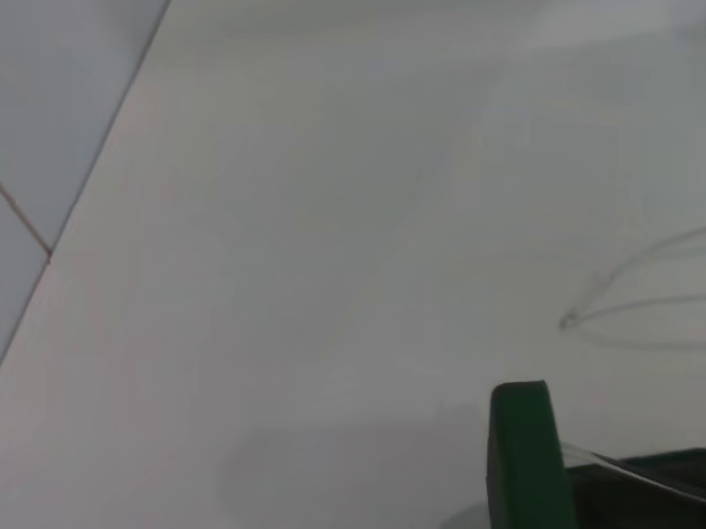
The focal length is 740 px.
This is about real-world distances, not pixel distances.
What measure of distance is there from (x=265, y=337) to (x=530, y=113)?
0.20m

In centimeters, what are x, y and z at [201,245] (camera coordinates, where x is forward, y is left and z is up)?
(41.6, 8.5, 1.1)

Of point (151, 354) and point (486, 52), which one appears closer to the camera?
point (151, 354)

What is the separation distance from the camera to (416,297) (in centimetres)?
35.5

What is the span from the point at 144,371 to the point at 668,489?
0.23 metres

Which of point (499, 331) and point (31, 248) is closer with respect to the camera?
point (499, 331)

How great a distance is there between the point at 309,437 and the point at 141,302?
0.13 meters

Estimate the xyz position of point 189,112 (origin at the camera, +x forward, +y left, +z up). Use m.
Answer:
(0.513, 0.112, 0.105)

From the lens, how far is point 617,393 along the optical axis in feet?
0.98

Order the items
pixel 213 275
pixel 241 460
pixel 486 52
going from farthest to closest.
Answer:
pixel 486 52 → pixel 213 275 → pixel 241 460

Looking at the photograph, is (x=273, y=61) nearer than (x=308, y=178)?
No

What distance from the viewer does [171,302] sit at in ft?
1.28

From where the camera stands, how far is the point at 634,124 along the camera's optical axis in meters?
0.40

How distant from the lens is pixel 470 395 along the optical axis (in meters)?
0.31

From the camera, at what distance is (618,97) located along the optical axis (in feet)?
1.39

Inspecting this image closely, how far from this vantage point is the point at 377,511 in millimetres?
287

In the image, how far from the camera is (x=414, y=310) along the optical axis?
35.0 centimetres

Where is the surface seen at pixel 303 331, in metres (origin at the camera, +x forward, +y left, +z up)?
(0.356, 0.024, -0.032)

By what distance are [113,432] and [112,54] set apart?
0.990 feet

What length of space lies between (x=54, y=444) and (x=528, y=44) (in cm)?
36.1

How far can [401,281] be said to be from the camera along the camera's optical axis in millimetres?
364

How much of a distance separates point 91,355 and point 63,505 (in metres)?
0.08

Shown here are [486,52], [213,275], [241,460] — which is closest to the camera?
[241,460]
